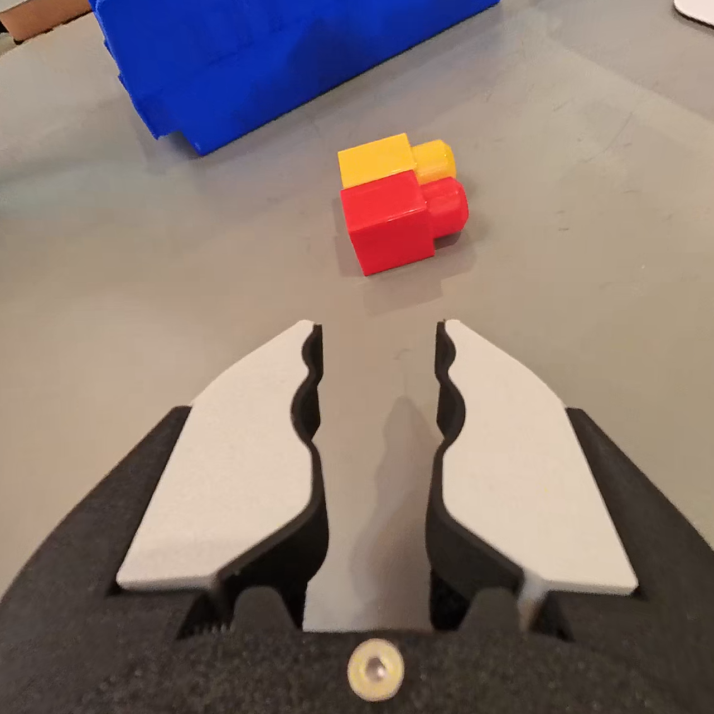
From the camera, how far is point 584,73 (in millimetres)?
275

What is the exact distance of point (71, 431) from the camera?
0.231 metres

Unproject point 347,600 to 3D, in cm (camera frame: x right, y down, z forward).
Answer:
(-0.2, 8.5, 15.7)

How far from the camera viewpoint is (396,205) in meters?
0.209

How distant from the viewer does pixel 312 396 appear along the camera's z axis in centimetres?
10.1

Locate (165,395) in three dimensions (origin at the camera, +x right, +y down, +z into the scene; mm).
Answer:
(-93, 19, 228)

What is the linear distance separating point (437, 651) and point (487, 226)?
21.5cm

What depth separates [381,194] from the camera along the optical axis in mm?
215

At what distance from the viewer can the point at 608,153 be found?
235mm

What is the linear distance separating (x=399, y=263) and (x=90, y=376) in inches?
6.87

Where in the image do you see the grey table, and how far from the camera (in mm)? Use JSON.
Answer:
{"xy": [657, 345], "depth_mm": 174}

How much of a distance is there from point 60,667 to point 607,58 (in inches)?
14.65

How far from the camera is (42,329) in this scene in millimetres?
279

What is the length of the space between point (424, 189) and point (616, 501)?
7.11 inches

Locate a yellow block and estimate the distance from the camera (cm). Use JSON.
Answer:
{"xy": [375, 159], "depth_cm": 23.1}

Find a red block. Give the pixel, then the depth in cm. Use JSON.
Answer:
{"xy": [391, 230], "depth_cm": 21.1}

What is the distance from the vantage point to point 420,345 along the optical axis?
20.4cm
